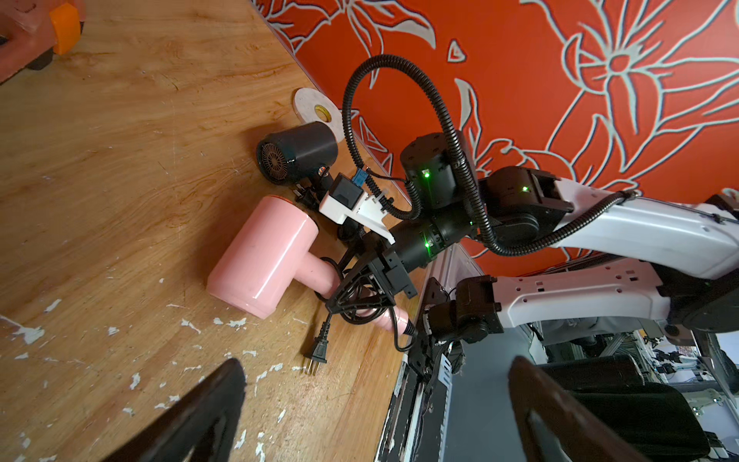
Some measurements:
gap between jaw tips and the black hair dryer at x=297, y=154? A rough figure will do.
=> about 32 cm
